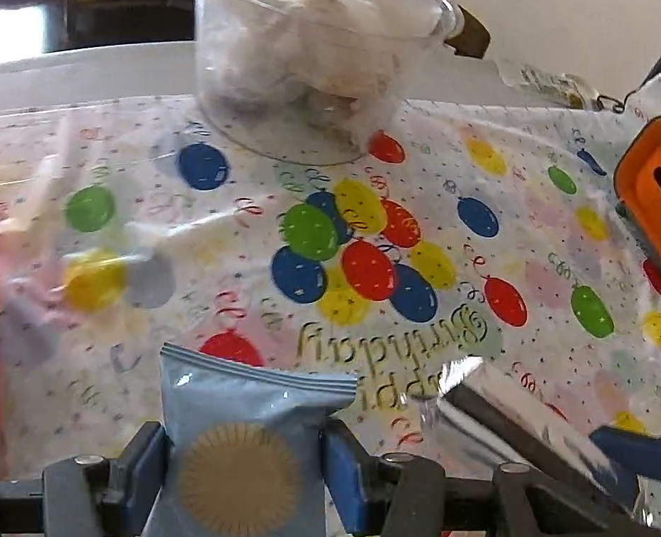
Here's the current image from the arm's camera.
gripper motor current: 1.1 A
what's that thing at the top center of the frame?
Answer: It's a clear plastic container filled with crumpled, whitish plastic-looking material.
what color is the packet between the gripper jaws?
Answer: It's light blue with a tan round design on the front.
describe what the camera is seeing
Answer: A gripper is at a packet over a table with a balloon-print birthday cloth, with a shiny silver wrapper to the right, a clear container at the back and part of an orange object at the right edge.
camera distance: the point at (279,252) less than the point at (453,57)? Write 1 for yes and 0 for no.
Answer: 1
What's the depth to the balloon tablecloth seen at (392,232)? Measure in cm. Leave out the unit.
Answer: 43.2
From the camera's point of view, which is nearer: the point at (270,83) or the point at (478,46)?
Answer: point at (270,83)
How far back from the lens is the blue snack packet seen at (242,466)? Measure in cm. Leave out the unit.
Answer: 13.3
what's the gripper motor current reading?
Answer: The gripper motor current is 1.1 A.
